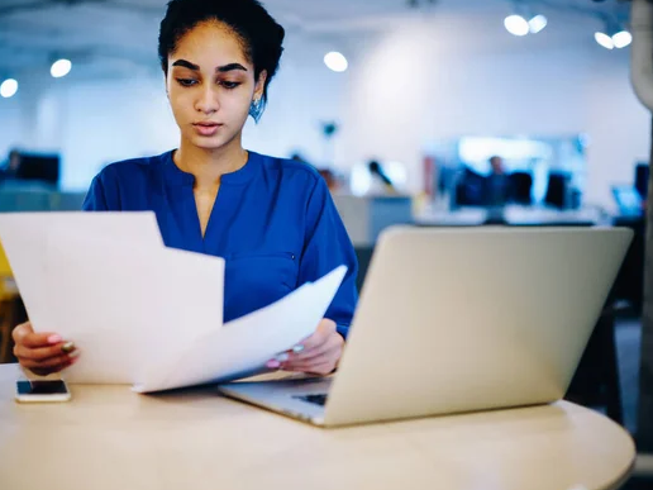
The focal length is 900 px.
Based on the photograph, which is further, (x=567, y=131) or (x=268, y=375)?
(x=567, y=131)

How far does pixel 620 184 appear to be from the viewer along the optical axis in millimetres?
12418

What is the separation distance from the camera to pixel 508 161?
1270 centimetres

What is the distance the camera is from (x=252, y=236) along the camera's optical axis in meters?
1.68

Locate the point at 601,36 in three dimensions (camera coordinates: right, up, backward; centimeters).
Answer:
(285, 216, -941)

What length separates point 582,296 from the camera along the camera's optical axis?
117 centimetres

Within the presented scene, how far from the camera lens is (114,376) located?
4.27 feet

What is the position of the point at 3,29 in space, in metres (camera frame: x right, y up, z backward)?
(-5.24, 3.49, -14.54)

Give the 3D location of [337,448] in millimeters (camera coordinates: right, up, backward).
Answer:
(12, -230, -1019)

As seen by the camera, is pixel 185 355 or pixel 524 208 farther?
pixel 524 208

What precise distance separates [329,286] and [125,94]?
1792cm

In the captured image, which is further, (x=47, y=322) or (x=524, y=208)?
(x=524, y=208)

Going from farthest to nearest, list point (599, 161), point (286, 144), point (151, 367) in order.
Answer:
point (286, 144) → point (599, 161) → point (151, 367)

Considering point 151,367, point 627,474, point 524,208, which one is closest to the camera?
point 627,474

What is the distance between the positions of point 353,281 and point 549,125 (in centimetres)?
1164

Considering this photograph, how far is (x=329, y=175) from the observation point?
9745 mm

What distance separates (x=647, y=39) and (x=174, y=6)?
251cm

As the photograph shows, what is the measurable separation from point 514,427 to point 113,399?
539 millimetres

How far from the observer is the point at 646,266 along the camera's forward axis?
3678 millimetres

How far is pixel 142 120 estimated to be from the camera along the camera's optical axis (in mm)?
18369

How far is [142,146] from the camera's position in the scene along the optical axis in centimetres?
1834

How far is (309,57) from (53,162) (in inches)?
211

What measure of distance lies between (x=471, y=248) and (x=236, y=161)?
813 millimetres
